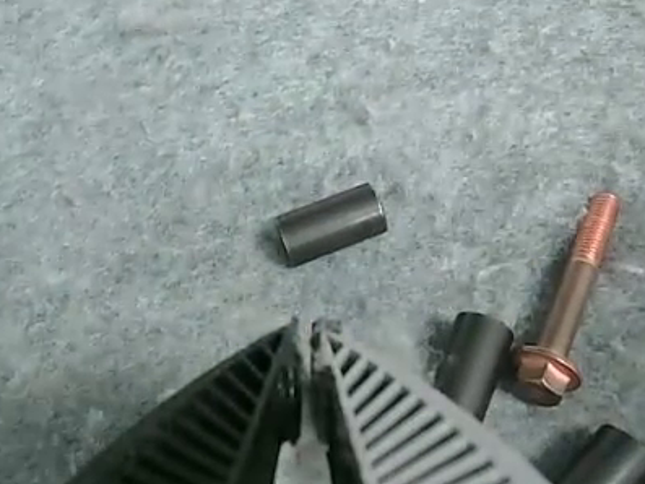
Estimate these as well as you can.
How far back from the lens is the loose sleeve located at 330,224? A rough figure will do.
23 centimeters, roughly.
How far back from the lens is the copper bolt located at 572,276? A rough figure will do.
21 centimeters, roughly.
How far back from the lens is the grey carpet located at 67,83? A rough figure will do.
29 centimeters, roughly.
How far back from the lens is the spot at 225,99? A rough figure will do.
28 centimeters, roughly.
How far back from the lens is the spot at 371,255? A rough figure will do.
23 centimeters, roughly.
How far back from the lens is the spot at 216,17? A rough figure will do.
30 centimeters, roughly.
